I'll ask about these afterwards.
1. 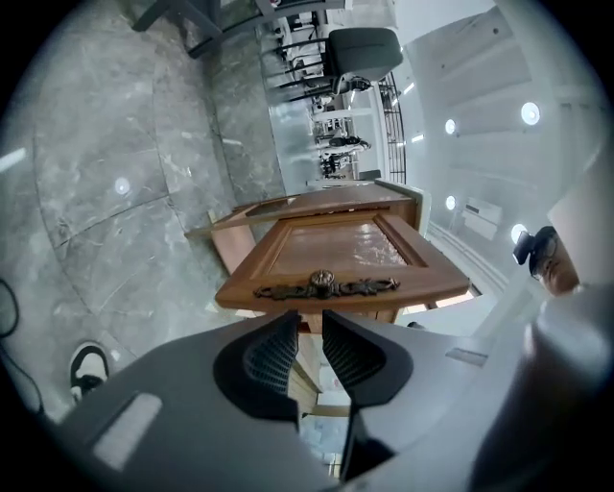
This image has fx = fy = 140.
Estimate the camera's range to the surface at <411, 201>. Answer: 32.0cm.
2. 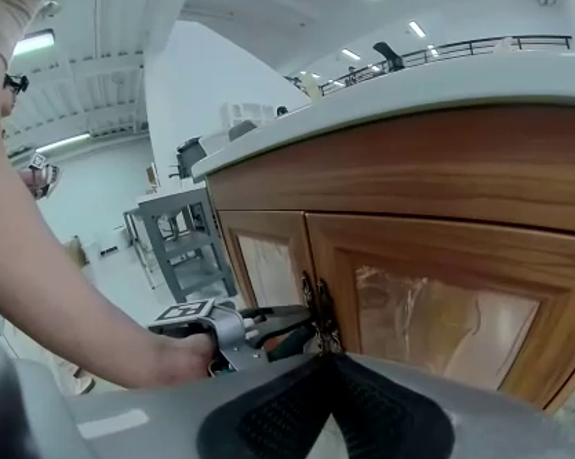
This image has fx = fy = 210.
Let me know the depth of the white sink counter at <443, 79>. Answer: 8.0cm.
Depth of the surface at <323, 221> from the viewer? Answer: 20.0cm.
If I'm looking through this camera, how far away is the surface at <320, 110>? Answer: 14.9cm.
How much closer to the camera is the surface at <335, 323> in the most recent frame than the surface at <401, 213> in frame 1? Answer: 9.7cm.
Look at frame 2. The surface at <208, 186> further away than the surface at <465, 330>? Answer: Yes.
